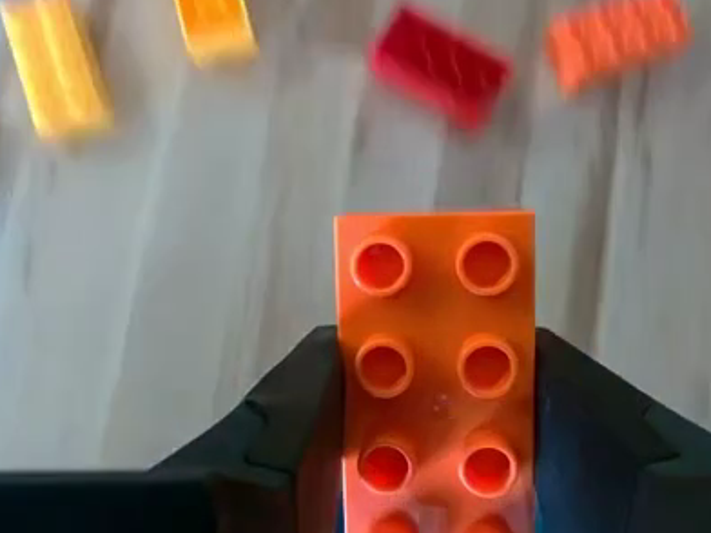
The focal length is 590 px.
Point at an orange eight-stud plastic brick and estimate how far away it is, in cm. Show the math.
Position in the image: (626, 31)
Edges: (552, 60), (683, 7)
Apparent size = √((683 − 552)² + (60 − 7)²) = 141 px
Actual size ≈ 6.7 cm
Depth = focal length × actual size / apparent size = 590 × 6.7 / 141 = 28.0 cm
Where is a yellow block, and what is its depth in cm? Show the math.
Position in the image: (55, 58)
Edges: (21, 76), (92, 55)
Apparent size = √((92 − 21)² + (76 − 55)²) = 74 px
Actual size ≈ 3.3 cm
Depth = focal length × actual size / apparent size = 590 × 3.3 / 74 = 26.3 cm
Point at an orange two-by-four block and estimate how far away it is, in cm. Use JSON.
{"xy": [434, 269], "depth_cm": 9.1}
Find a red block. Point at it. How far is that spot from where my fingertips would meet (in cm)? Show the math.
Where the fingertips would meet: at (433, 360), depth ≈ 11.0 cm
Red block: at (430, 60), depth ≈ 27.4 cm
Forward = object depth − fingertip depth = 27.4 − 11.0 = 16.4 cm
Right of the fingertips ≈ 1.4 cm
Down from the fingertips ≈ -11.1 cm
Distance = √(forward² + right² + down²) = √(16.4² + 1.4² + (-11.1)²) = 19.9 cm
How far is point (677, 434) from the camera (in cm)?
6.7
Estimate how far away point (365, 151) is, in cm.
29.0
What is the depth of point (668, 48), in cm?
28.0
